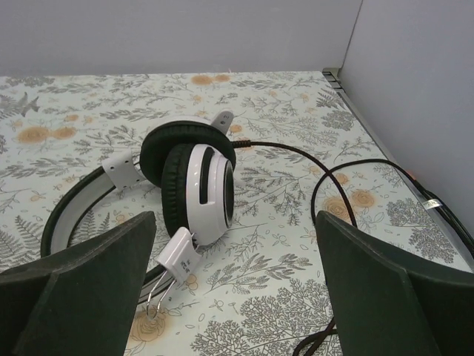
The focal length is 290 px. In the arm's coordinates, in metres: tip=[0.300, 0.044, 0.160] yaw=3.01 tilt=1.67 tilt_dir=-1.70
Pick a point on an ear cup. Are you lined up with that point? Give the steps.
Ear cup: pixel (175, 170)
Spot straight below the gripper: (227, 325)
Gap right in the image ≈ -0.051 m
Gap up in the image ≈ 0.095 m
Image right, in the arm's axes = (cos(yaw), sin(yaw)) = (cos(3.01), sin(3.01)) = (-0.991, 0.131)
Image up, in the arm's axes = (-sin(yaw), cos(yaw)) = (-0.131, -0.991)
Move = gap right × image right + gap up × image up = -0.051 × (-0.991, 0.131) + 0.095 × (-0.131, -0.991) = (0.038, -0.101) m
Target = tip + move = (0.300, 0.044) + (0.038, -0.101) = (0.338, -0.057) m
Distance to move = √(0.038² + (-0.101)²) = 0.108 m
Lined up (within 0.02 m)? 0.108 ≥ 0.02, so no
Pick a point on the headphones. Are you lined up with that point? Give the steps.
Headphones: pixel (187, 153)
Spot straight below the gripper: (227, 325)
Gap right in the image ≈ -0.043 m
Gap up in the image ≈ 0.112 m
Image right, in the arm's axes = (cos(yaw), sin(yaw)) = (cos(3.01), sin(3.01)) = (-0.991, 0.131)
Image up, in the arm's axes = (-sin(yaw), cos(yaw)) = (-0.131, -0.991)
Move = gap right × image right + gap up × image up = -0.043 × (-0.991, 0.131) + 0.112 × (-0.131, -0.991) = (0.028, -0.117) m
Target = tip + move = (0.300, 0.044) + (0.028, -0.117) = (0.328, -0.073) m
Distance to move = √(0.028² + (-0.117)²) = 0.120 m
Lined up (within 0.02 m)? 0.120 ≥ 0.02, so no
